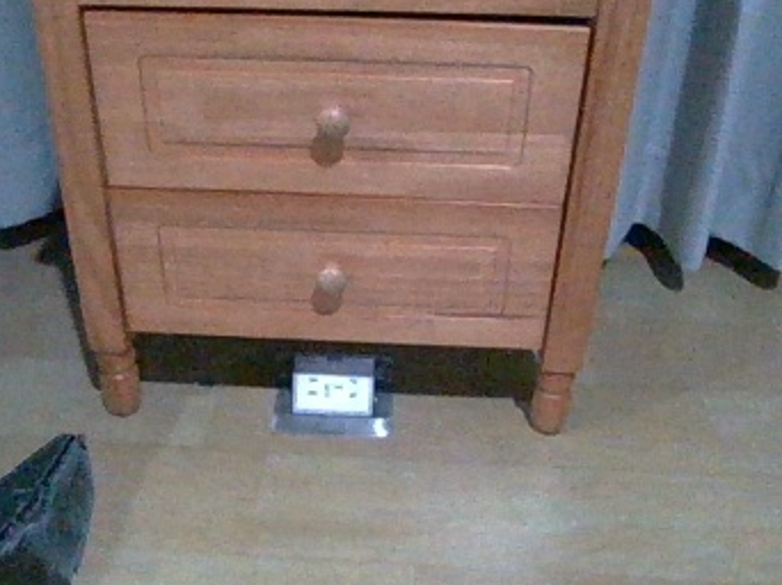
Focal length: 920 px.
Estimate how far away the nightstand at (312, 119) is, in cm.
68.6
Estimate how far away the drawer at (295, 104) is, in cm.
68.8
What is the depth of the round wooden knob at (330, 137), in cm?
71.4
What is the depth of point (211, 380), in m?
0.932
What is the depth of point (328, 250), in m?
0.749
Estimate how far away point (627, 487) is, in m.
0.817
